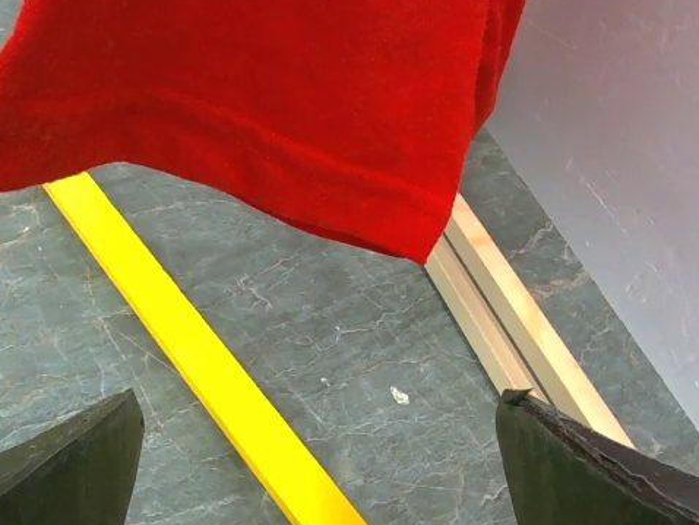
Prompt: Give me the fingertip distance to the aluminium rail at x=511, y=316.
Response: I'd put it at 0.156 metres.

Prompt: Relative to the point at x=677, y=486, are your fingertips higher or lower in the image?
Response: In the image, the fingertips appear higher than the point at x=677, y=486.

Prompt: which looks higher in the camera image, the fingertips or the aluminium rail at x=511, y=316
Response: The aluminium rail at x=511, y=316 is higher in the camera image.

